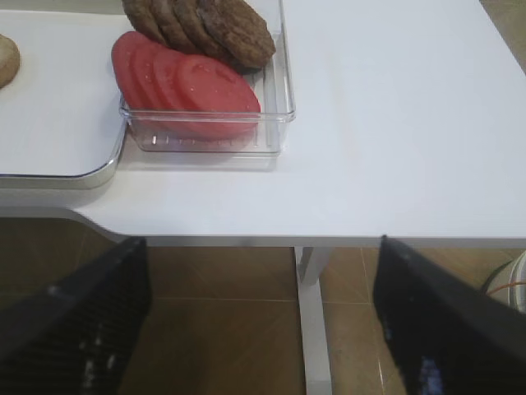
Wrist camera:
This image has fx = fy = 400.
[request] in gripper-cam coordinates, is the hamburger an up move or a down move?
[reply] up
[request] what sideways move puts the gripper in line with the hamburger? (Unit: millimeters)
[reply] 230 left
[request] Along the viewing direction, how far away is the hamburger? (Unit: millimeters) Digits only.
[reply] 362
